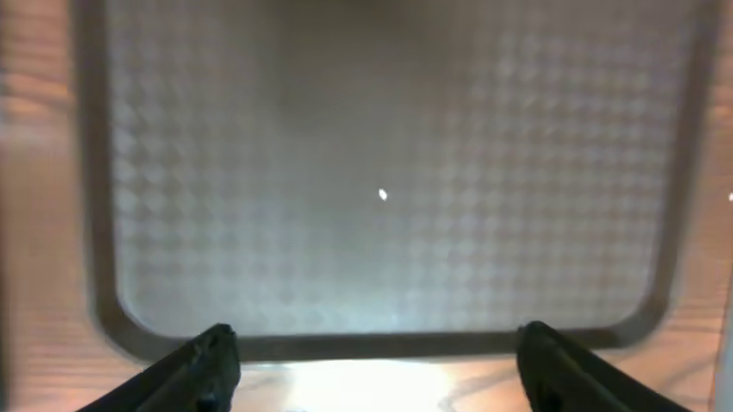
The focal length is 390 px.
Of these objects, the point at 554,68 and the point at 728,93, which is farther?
the point at 728,93

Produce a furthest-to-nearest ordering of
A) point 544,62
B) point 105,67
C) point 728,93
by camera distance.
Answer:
point 728,93 → point 544,62 → point 105,67

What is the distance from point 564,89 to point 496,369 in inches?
8.43

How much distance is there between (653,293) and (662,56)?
18.0cm

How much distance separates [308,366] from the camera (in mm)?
272

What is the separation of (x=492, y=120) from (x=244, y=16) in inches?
6.74

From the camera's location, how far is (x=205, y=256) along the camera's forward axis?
250 millimetres

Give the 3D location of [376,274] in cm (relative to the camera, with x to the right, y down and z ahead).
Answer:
(0.7, 4.7, 26.7)

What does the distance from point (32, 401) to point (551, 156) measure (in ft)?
1.259

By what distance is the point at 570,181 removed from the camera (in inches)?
10.91

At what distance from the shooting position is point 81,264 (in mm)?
244

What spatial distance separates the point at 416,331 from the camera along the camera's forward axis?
0.279 m

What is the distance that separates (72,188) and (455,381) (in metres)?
0.292

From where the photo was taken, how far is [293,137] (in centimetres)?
24.6

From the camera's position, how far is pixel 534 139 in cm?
26.8

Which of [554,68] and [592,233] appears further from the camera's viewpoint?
[592,233]

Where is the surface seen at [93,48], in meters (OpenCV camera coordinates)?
(-0.158, -0.091, 0.225)

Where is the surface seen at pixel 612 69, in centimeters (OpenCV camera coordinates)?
(17.4, -9.7, 26.8)

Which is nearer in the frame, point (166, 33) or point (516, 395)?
point (166, 33)

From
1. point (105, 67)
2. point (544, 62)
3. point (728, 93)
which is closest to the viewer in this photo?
point (105, 67)

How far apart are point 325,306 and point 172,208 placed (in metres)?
0.117

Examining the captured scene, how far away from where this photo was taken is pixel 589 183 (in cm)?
28.0

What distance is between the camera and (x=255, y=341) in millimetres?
263
